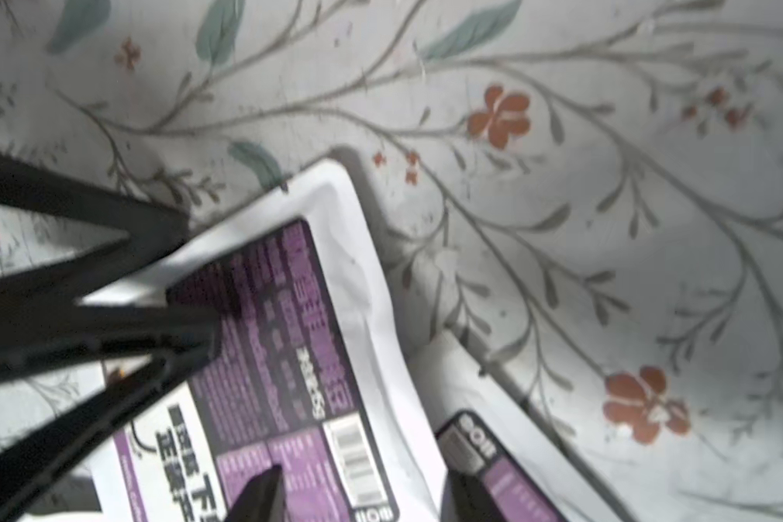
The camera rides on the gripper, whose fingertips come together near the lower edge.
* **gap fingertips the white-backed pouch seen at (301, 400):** 6.4 cm.
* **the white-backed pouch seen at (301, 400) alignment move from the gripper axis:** Left by 2.1 cm; down by 3.0 cm.
